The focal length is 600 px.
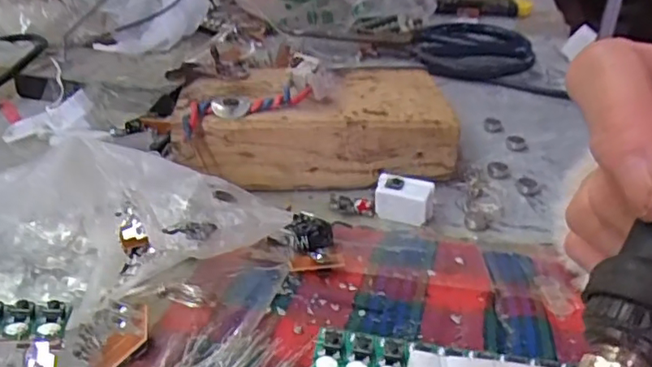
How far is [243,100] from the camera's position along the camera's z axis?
29.7cm

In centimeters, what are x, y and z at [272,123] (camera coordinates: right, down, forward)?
(-2.6, -2.9, 29.0)

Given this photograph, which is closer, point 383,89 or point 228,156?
point 228,156

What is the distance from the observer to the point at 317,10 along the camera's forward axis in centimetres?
54.0

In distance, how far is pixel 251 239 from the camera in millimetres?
232

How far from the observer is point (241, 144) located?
29.3cm

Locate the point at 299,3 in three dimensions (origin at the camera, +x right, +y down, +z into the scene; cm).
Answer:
(-2.3, -15.4, 51.7)

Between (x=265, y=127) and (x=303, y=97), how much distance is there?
0.095 feet

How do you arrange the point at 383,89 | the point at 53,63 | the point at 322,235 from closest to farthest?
1. the point at 322,235
2. the point at 383,89
3. the point at 53,63

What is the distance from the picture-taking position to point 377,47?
20.54 inches

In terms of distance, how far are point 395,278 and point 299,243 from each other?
0.139ft

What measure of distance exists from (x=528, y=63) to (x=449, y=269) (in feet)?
0.956

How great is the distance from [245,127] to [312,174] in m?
0.042

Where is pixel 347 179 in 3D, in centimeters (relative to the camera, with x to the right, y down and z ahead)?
(1.1, -0.2, 31.0)

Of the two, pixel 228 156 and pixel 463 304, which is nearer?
pixel 463 304

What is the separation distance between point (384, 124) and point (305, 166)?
44 mm

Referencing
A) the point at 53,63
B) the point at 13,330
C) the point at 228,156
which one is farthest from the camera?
the point at 53,63

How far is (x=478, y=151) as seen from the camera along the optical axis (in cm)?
36.5

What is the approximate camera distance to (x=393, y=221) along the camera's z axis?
288 millimetres

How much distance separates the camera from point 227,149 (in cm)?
29.3

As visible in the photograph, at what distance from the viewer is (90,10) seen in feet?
1.575

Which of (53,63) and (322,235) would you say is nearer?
(322,235)

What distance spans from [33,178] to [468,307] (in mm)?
174
